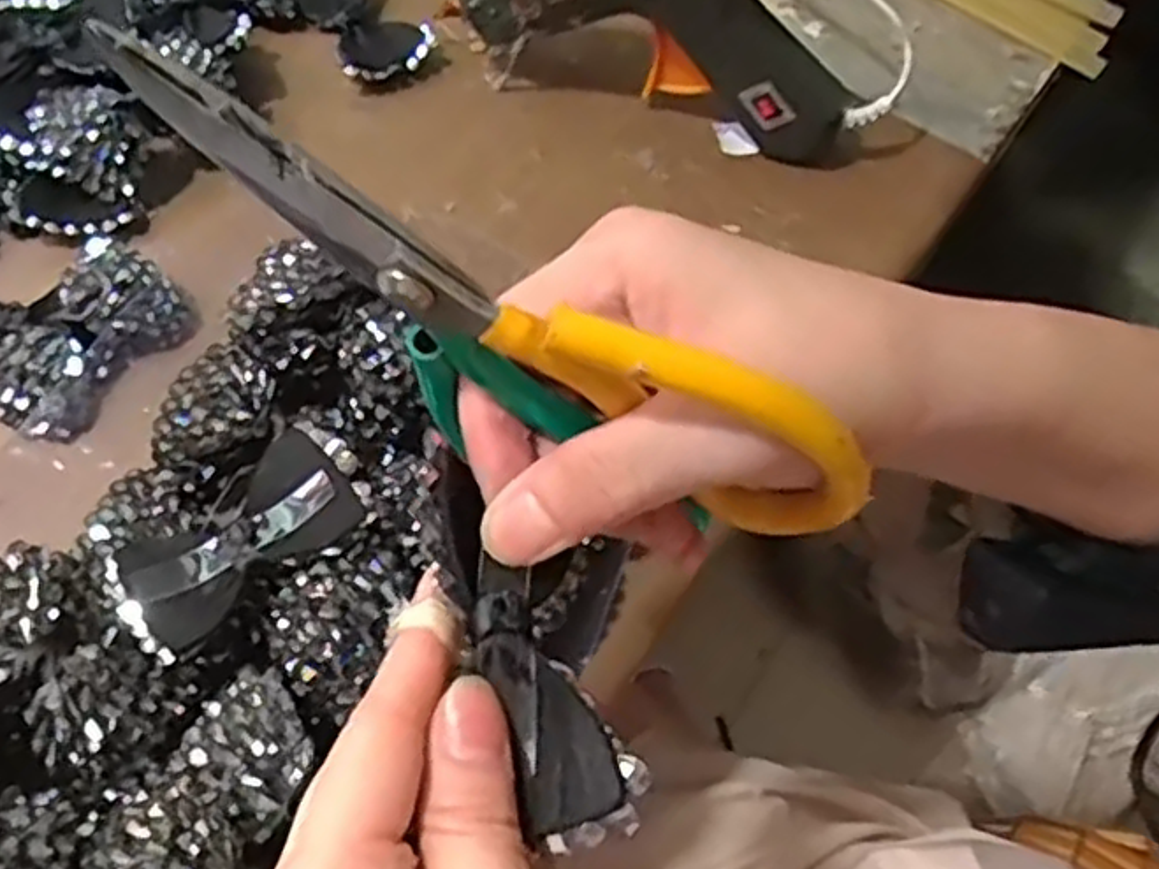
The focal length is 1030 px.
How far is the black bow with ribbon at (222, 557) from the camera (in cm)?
36.6
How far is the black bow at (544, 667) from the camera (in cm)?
22.6
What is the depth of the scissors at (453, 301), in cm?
20.7
